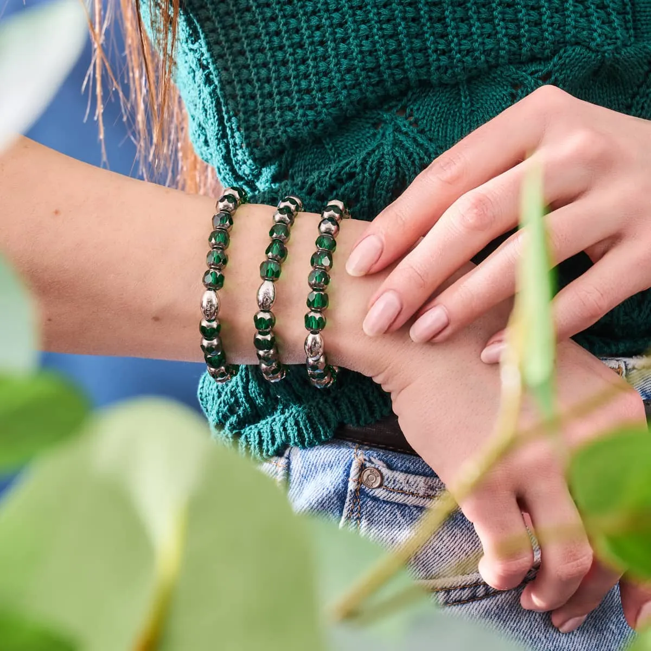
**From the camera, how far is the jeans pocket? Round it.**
13 in

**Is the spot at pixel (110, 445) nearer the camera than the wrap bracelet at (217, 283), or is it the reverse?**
the spot at pixel (110, 445)

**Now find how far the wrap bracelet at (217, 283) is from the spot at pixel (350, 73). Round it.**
4 in

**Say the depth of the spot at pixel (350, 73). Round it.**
13 in

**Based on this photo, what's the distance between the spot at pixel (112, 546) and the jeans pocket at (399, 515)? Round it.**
8 in

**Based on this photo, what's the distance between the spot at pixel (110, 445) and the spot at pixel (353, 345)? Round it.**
7 in

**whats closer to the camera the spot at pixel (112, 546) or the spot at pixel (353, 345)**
the spot at pixel (112, 546)

